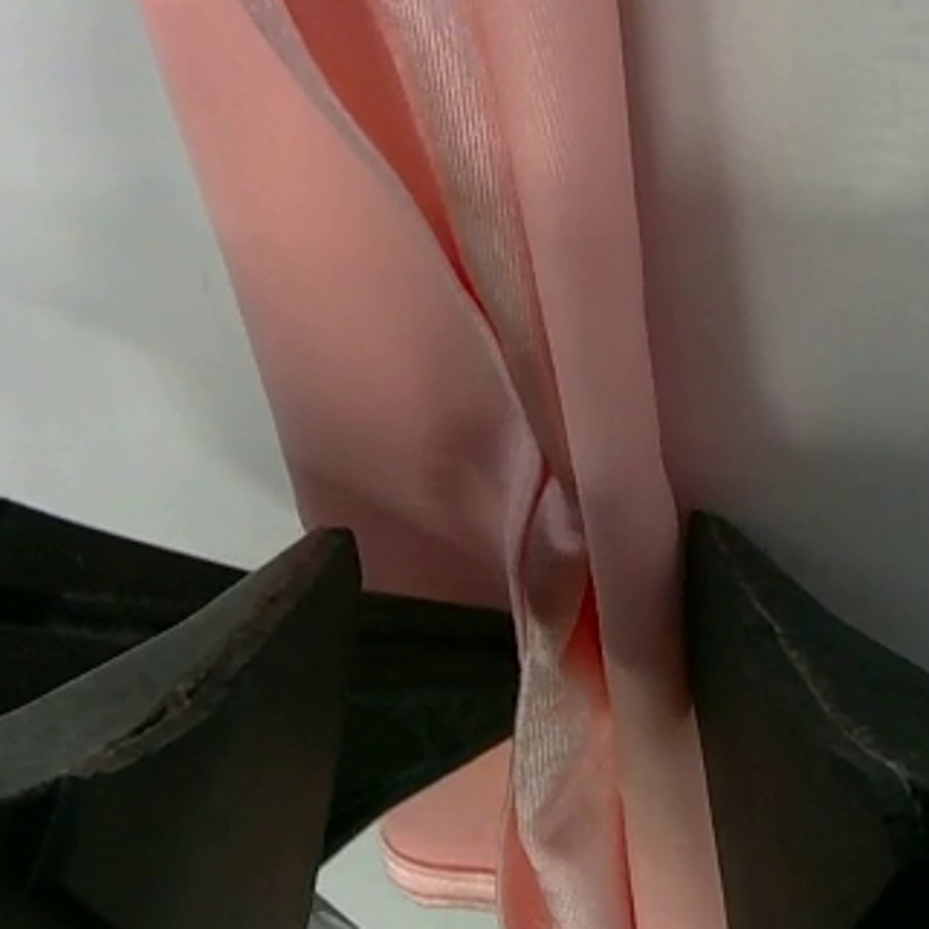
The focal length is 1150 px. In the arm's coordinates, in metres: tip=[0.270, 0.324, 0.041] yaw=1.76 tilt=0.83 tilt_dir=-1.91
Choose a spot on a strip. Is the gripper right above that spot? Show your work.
Strip: at (470, 131)
Where the gripper would land: (522, 546)
Error right in the picture ≈ -0.004 m
Error up in the picture ≈ 0.055 m
Picture right, in the arm's axes = (cos(yaw), sin(yaw)) = (cos(1.76), sin(1.76)) = (-0.188, 0.982)
Picture up, in the arm's axes = (-sin(yaw), cos(yaw)) = (-0.982, -0.188)
Move = error right * picture right + error up * picture up = -0.004 * (-0.188, 0.982) + 0.055 * (-0.982, -0.188) = (-0.053, -0.014) m
New position = tip + move = (0.270, 0.324) + (-0.053, -0.014) = (0.217, 0.310) m
Distance to move = sqrt((-0.053)^2 + (-0.014)^2) = 0.055 m
Lined up (within 0.02 m)? 0.055 >= 0.02, so no
